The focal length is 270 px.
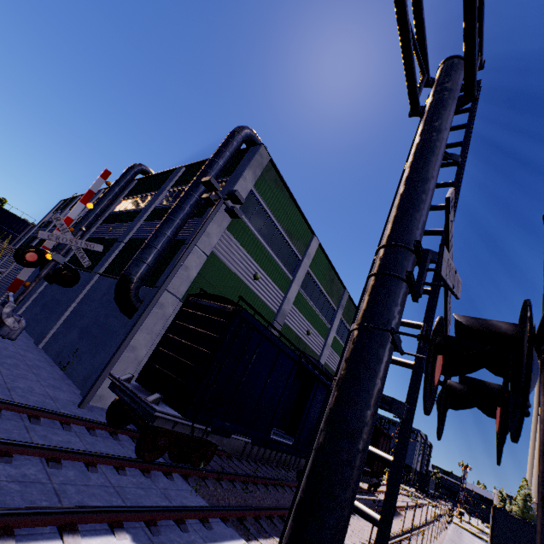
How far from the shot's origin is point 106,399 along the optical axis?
10425mm

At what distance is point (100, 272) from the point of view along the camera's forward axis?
17080 millimetres

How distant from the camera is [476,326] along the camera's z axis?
5.02 ft

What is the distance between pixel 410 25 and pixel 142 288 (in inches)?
526

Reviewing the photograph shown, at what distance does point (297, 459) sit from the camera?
12565 millimetres

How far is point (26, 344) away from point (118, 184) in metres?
14.6

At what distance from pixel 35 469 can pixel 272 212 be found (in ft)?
49.6

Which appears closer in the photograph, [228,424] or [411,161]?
[411,161]

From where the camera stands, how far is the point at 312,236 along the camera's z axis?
2121cm

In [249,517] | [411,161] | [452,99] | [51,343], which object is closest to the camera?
[411,161]

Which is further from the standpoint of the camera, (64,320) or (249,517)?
(64,320)

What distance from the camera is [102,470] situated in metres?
6.05

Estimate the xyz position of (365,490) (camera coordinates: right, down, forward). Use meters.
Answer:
(7.82, 18.17, 22.73)

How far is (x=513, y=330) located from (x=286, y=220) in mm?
17537

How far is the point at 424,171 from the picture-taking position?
3.63 meters

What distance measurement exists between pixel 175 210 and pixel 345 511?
43.2 feet

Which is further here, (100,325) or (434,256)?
(100,325)

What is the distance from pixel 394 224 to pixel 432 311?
1.11 m

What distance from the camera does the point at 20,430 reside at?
19.6ft

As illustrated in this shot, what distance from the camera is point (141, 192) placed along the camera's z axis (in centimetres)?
2321

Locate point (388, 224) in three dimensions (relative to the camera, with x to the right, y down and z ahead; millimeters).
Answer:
(1484, -609, 3467)

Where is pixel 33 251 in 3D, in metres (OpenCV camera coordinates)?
(-7.73, -0.67, 8.86)

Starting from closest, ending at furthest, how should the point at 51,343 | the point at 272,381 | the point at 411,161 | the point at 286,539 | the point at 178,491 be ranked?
the point at 286,539 < the point at 411,161 < the point at 178,491 < the point at 272,381 < the point at 51,343
